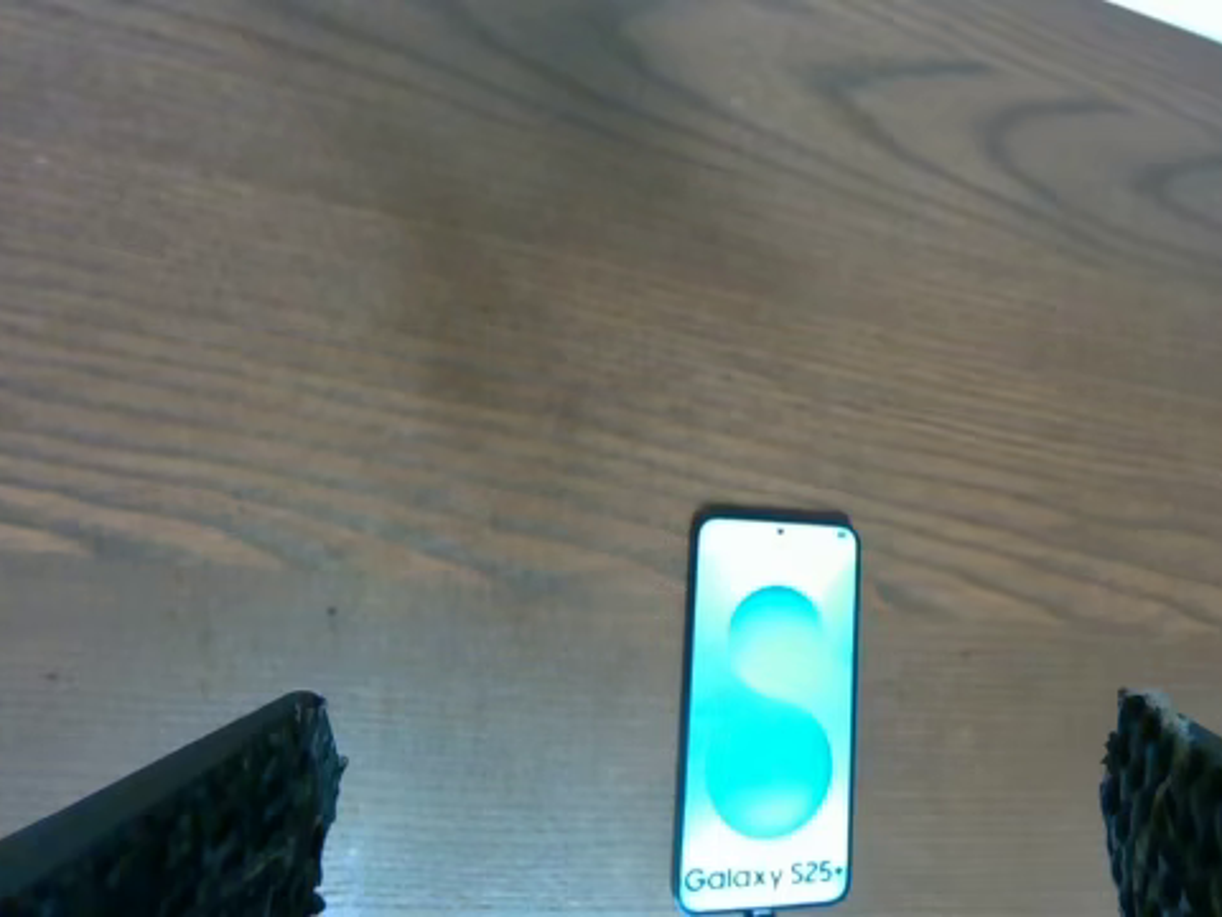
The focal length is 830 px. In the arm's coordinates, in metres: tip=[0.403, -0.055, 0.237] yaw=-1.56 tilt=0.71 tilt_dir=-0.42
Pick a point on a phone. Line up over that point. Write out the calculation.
Phone: at (711, 747)
Where the gripper would land: (520, 649)
Error right in the picture ≈ 0.077 m
Error up in the picture ≈ -0.038 m
Picture right, in the arm's axes = (cos(yaw), sin(yaw)) = (cos(-1.56), sin(-1.56)) = (0.011, -1.000)
Picture up, in the arm's axes = (-sin(yaw), cos(yaw)) = (1.000, 0.011)
Move = error right × picture right + error up × picture up = 0.077 × (0.011, -1.000) + (-0.038) × (1.000, 0.011) = (-0.037, -0.077) m
Goal = tip + move = (0.403, -0.055) + (-0.037, -0.077) = (0.366, -0.132) m
Distance to move = √((-0.037)² + (-0.077)²) = 0.085 m
Lined up before moving (within 0.02 m)? 0.085 ≥ 0.02, so no
